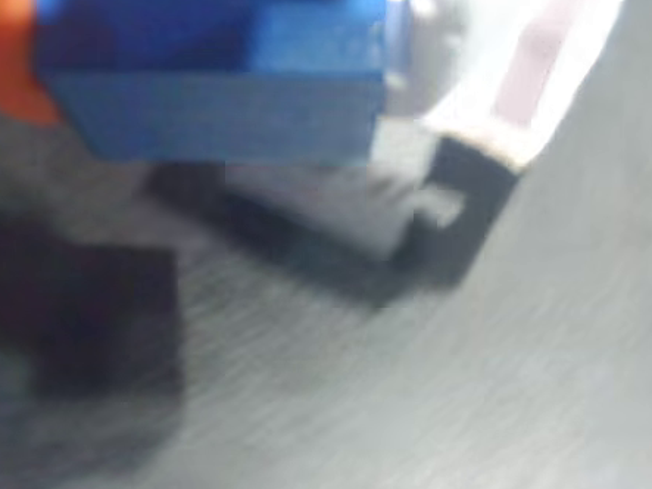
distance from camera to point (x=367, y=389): 0.161 meters.
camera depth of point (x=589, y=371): 0.160 meters.
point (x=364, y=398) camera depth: 0.161 meters.
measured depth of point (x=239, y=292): 0.159 meters.
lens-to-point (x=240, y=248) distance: 0.157 meters.
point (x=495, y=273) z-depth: 0.157 meters.
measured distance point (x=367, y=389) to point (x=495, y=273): 0.029 meters.
